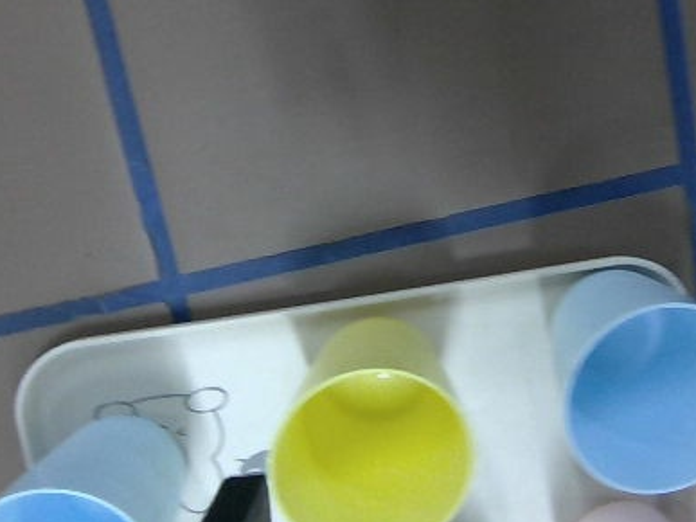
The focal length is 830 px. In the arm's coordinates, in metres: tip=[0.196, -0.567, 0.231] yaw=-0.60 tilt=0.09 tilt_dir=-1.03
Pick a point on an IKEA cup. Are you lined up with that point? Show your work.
IKEA cup: pixel (662, 377)
Spot straight below the gripper: (444, 242)
Gap right in the picture ≈ 0.092 m
Gap up in the picture ≈ -0.057 m
Picture right, in the arm's axes = (cos(yaw), sin(yaw)) = (cos(-0.60), sin(-0.60)) = (0.825, -0.565)
Picture up, in the arm's axes = (-sin(yaw), cos(yaw)) = (0.565, 0.825)
Move = gap right × picture right + gap up × picture up = 0.092 × (0.825, -0.565) + (-0.057) × (0.565, 0.825) = (0.044, -0.099) m
New position = tip + move = (0.196, -0.567) + (0.044, -0.099) = (0.240, -0.666) m
Distance to move = √(0.044² + (-0.099)²) = 0.108 m
Lined up (within 0.02 m)? 0.108 ≥ 0.02, so no
